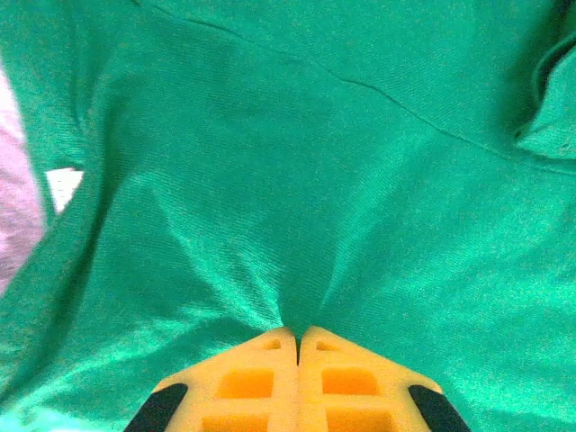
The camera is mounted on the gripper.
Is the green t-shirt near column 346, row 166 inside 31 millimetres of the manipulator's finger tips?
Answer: no
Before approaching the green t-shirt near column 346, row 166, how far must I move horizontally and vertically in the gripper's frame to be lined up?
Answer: right 16 millimetres; up 36 millimetres
